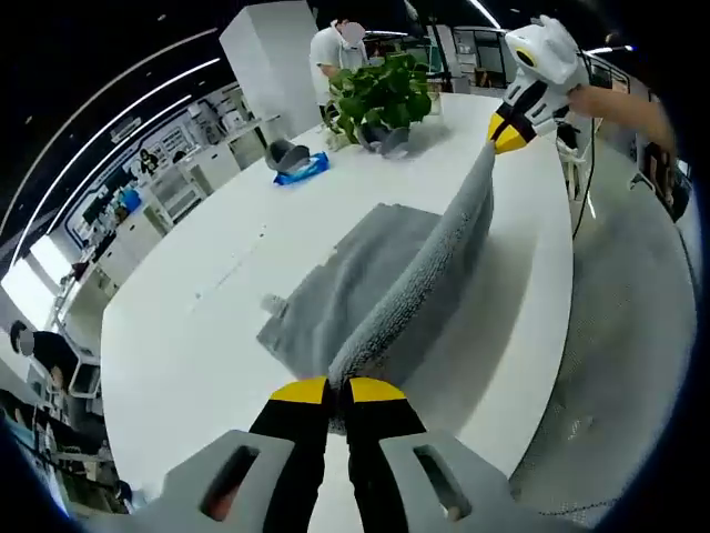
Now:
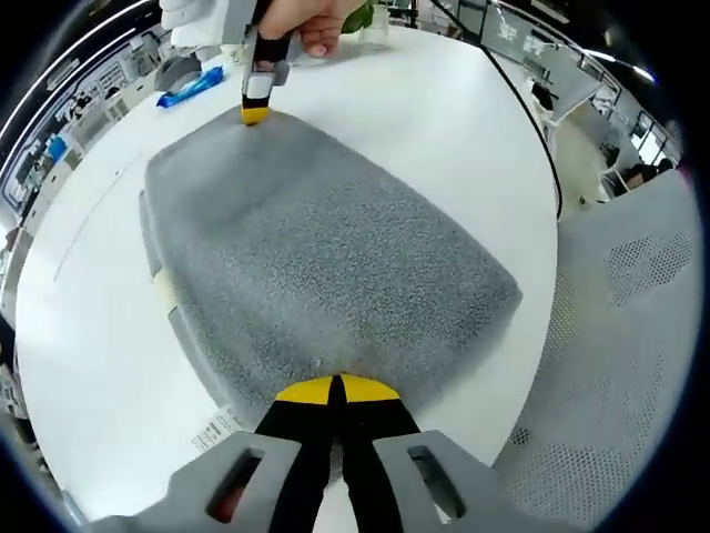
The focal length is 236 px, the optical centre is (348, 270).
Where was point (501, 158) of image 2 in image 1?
[537, 219]
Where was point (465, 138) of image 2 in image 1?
[514, 211]
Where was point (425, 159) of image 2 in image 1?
[494, 232]
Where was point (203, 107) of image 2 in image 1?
[329, 191]
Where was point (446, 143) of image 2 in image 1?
[504, 218]
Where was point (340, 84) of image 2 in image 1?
[430, 179]
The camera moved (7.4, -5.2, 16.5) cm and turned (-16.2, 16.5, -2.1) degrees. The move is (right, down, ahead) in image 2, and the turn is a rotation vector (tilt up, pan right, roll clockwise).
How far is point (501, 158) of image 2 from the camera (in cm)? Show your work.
Match in image 1: (537, 219)
Lens distortion: too large to triangulate
Depth by eye ≈ 20.9 cm
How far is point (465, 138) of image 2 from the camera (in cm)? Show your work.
Match in image 1: (514, 211)
Lens distortion: too large to triangulate
Depth by eye ≈ 22.0 cm
